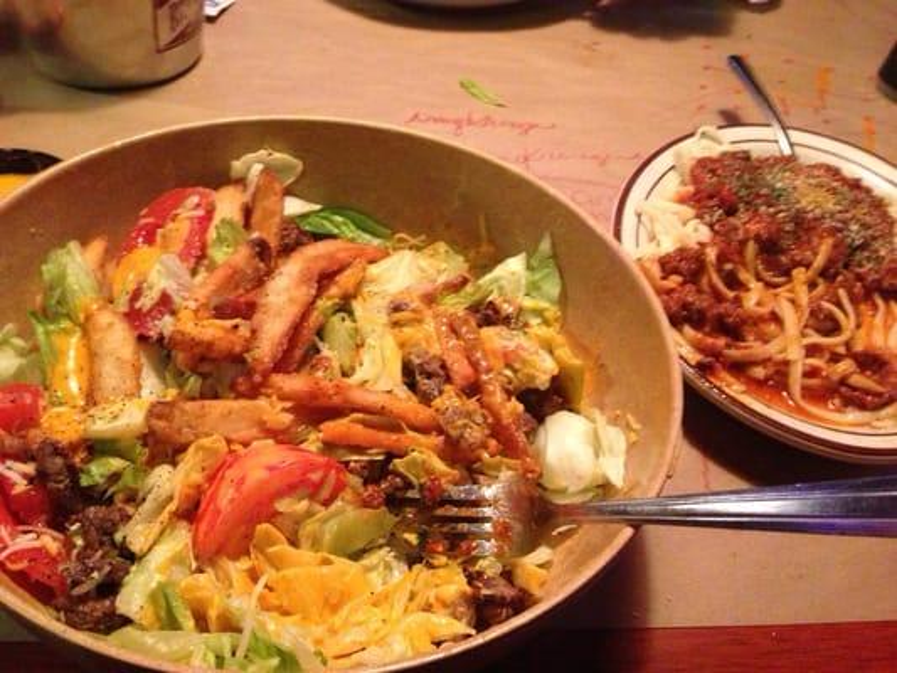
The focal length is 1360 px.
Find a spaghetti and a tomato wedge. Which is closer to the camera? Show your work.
Spaghetti: at (781, 281), depth ≈ 66.5 cm
Tomato wedge: at (258, 493), depth ≈ 45.9 cm
Comparison: 45.9 < 66.5
Answer: tomato wedge
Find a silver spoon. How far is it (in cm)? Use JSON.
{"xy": [761, 101], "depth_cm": 76.7}
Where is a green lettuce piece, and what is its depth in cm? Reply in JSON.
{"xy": [177, 645], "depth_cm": 42.9}
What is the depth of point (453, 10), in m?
0.874
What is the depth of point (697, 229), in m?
0.662
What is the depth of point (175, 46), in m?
0.756
